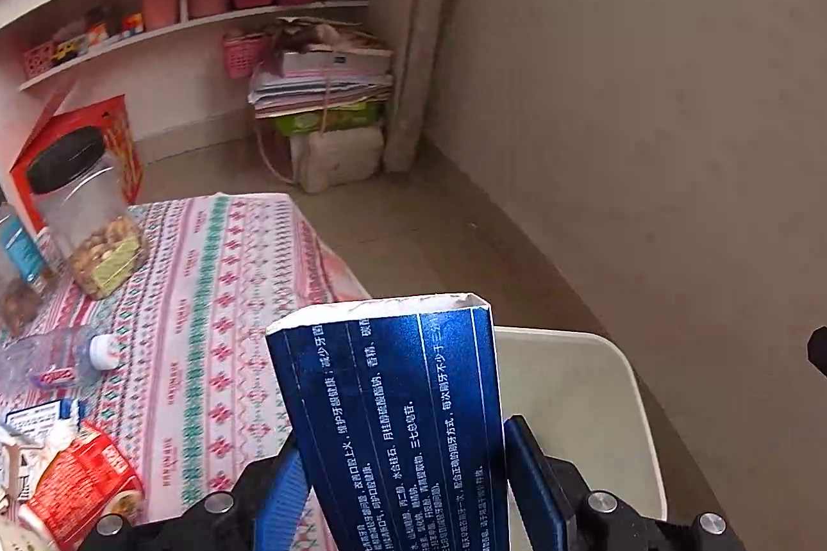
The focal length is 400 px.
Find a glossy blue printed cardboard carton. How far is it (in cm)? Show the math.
Position in the image: (400, 449)
Endpoints: (304, 461), (502, 434)
Apparent size = sqrt((502 - 304)**2 + (461 - 434)**2) = 200 px
True size ~ 5.4 cm
Distance from the camera = focal length * true size / apparent size = 400 * 5.4 / 200 = 10.8 cm
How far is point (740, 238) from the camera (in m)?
0.355
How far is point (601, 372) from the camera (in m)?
0.377
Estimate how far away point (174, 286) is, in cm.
35.1
